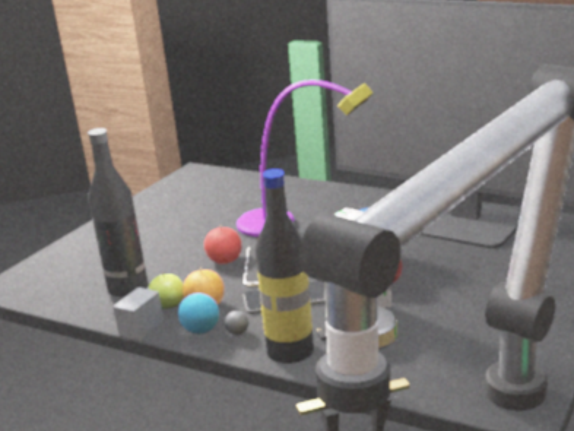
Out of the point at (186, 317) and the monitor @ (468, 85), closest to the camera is the point at (186, 317).
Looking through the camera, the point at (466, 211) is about 6 ft away.
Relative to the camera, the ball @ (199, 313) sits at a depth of 4 ft.
